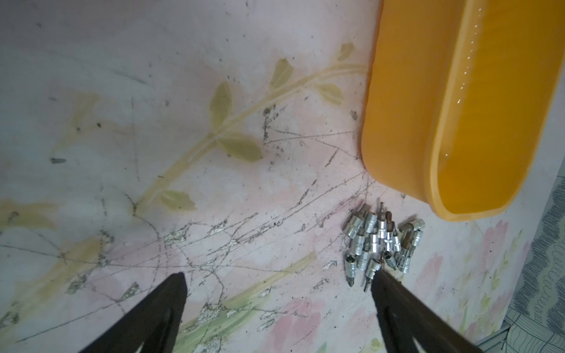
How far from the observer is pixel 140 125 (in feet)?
0.34

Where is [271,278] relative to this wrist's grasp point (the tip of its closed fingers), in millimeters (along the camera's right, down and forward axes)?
(-6, 30, 64)

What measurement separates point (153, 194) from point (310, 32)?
13.8cm

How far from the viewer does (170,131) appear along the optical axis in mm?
110

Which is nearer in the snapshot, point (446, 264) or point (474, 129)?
point (474, 129)

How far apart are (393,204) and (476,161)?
0.09m

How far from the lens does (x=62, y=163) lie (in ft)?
0.31

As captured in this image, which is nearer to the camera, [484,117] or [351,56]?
[351,56]

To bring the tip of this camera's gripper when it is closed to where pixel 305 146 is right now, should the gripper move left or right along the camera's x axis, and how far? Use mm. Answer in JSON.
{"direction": "right", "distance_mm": 20}

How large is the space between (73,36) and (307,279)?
20.8cm

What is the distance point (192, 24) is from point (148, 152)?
0.07 m

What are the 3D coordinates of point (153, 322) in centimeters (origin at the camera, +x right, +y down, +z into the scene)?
(-4.6, 5.2, 7.3)

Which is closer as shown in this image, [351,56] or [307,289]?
[351,56]

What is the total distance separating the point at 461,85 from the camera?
0.704ft

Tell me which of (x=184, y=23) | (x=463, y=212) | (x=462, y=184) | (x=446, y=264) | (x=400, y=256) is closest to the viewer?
(x=184, y=23)

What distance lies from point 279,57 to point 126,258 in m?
0.15

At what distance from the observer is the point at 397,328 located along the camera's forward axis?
0.08 meters

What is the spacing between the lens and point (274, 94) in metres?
0.13

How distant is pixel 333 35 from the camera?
0.467ft

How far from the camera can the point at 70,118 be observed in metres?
0.09

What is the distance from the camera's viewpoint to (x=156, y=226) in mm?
116

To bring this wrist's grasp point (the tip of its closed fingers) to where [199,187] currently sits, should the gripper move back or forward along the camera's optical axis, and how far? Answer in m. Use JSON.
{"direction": "forward", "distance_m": 0.027}

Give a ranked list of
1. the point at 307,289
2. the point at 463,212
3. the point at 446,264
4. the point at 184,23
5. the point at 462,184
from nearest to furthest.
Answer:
1. the point at 184,23
2. the point at 463,212
3. the point at 307,289
4. the point at 462,184
5. the point at 446,264

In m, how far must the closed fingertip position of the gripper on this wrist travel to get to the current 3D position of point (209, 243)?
0.06

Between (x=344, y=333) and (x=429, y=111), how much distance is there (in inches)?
8.85

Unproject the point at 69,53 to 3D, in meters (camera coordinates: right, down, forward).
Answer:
(-0.093, -0.049, 0.087)

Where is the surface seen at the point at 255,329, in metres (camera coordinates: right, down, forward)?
(-0.019, 0.121, 0.163)
